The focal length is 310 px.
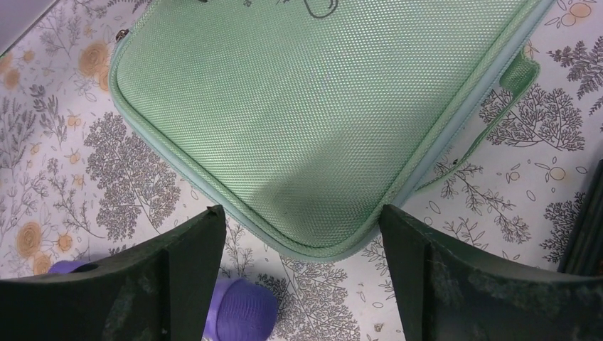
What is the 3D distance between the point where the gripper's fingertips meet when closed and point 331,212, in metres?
0.016

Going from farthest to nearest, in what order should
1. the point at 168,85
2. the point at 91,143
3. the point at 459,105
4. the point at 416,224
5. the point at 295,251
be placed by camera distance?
1. the point at 91,143
2. the point at 168,85
3. the point at 295,251
4. the point at 459,105
5. the point at 416,224

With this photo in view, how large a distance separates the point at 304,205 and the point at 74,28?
41.8 cm

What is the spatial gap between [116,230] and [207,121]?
0.682ft

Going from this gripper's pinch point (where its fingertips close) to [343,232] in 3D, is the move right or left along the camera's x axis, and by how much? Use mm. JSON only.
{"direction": "right", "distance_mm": 21}

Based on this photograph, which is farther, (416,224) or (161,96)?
(161,96)

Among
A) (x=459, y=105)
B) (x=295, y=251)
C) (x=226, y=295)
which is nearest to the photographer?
(x=459, y=105)

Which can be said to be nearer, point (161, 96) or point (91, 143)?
point (161, 96)

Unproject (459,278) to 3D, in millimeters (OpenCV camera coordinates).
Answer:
(37, 25, 73)

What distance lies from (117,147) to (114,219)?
0.255 feet

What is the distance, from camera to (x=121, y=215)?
1.026ft

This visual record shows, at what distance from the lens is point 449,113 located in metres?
0.140

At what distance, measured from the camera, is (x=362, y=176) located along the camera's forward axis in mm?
150

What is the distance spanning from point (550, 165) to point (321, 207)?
6.77 inches

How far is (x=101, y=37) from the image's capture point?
1.202ft

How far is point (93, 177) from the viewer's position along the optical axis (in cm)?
33.2

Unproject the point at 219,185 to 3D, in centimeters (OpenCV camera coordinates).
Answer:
(-4.9, 0.6, 17.6)

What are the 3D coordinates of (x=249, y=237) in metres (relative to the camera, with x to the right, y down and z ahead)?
(-0.047, 0.055, 0.267)

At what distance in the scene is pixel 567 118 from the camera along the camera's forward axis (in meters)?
0.212

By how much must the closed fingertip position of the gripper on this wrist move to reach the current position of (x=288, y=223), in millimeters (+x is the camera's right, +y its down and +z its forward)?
(-8, 8, 15)

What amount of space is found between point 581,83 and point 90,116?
1.507 feet

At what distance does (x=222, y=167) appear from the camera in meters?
0.177

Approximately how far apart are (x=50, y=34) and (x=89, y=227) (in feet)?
0.880

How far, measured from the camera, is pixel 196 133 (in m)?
0.182

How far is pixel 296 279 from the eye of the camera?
0.818 feet

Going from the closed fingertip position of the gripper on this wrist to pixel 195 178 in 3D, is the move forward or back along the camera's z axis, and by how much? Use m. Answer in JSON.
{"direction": "forward", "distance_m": 0.037}

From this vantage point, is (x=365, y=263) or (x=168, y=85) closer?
(x=168, y=85)
